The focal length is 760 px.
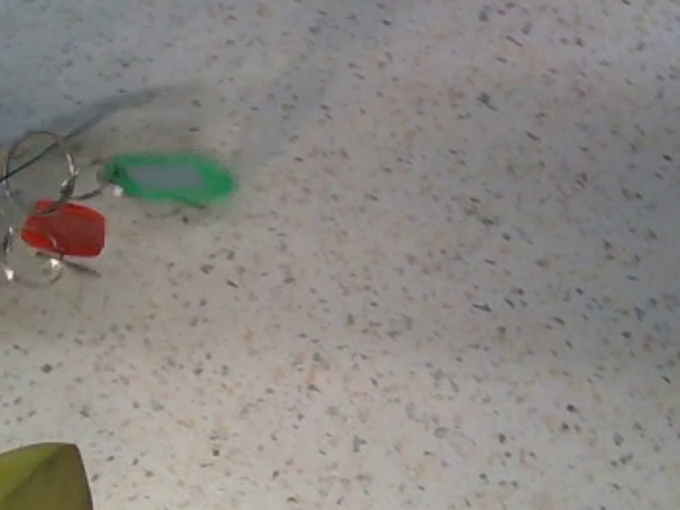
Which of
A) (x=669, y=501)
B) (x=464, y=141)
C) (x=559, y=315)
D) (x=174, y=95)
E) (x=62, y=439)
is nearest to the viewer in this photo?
(x=669, y=501)

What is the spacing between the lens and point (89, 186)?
0.293m

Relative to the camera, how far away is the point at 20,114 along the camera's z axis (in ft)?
1.041

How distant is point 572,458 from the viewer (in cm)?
20.7

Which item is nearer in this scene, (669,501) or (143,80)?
(669,501)

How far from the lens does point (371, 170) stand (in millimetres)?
251

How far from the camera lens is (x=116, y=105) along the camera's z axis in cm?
29.9

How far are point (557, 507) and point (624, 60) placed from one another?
13.3 centimetres

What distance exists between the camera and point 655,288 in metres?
0.209

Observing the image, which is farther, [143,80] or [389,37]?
[143,80]

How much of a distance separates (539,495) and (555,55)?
0.134 meters

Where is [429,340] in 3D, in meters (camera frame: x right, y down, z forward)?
(0.027, 0.026, 0.230)

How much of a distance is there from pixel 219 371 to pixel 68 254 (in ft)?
0.259

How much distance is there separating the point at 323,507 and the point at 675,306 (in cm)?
11.7

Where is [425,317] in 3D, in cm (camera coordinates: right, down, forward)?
(2.6, 1.9, 23.2)

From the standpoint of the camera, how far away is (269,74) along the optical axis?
276 mm

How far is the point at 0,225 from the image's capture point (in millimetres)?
306

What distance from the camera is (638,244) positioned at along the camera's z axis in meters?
0.214

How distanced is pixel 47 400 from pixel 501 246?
168 mm

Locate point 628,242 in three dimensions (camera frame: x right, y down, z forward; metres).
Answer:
(0.083, -0.004, 0.215)

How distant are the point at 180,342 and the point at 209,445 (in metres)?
0.036

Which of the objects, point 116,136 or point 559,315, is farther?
point 116,136

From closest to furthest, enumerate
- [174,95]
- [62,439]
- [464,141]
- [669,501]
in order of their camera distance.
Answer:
[669,501], [464,141], [62,439], [174,95]
